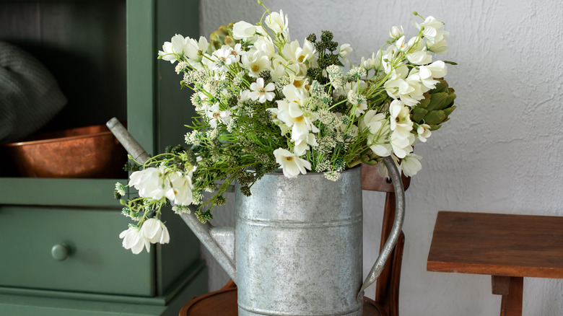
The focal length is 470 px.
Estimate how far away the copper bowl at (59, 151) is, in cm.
107.4
